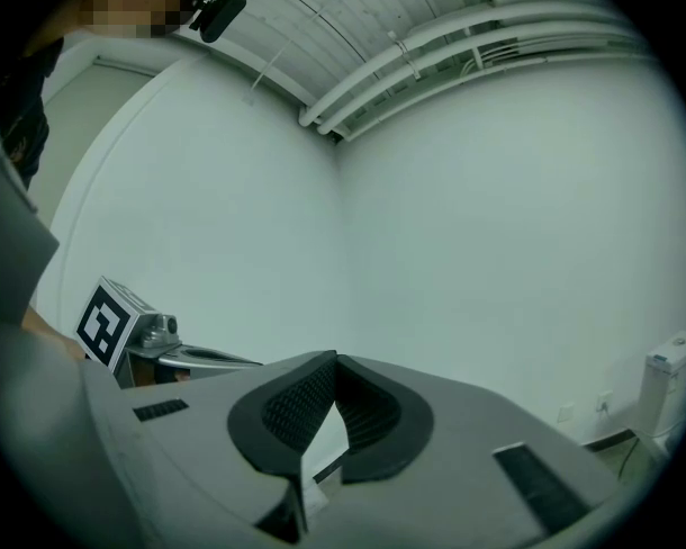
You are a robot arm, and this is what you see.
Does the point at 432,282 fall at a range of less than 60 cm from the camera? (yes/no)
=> No.
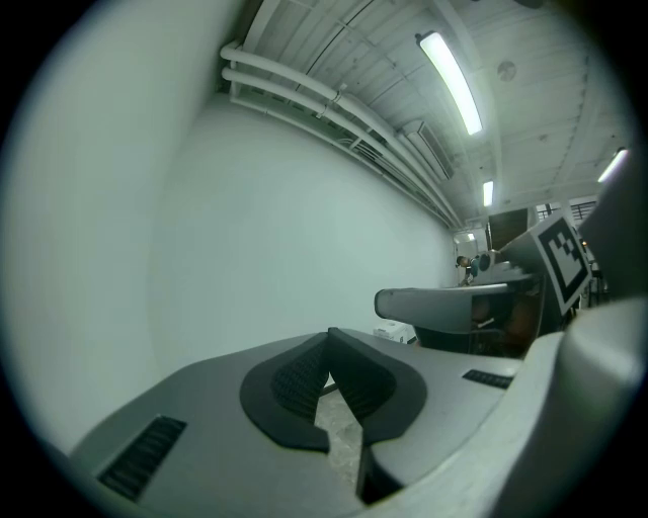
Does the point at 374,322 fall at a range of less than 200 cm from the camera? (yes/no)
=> Yes.
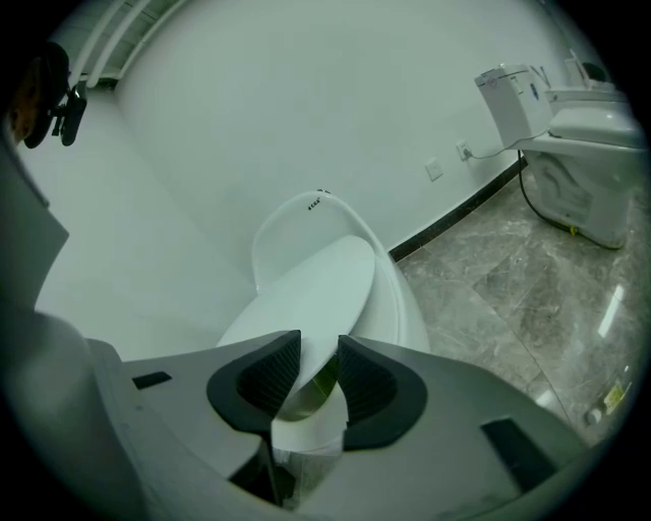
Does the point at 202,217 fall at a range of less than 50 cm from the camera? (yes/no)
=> No.
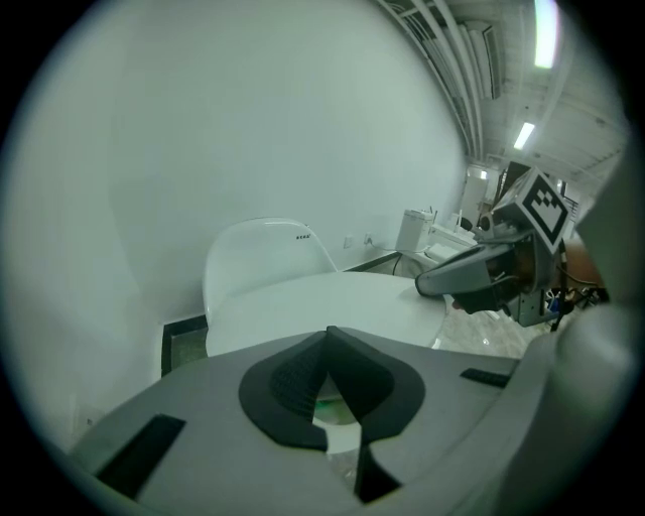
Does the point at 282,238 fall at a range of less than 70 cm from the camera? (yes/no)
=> Yes.
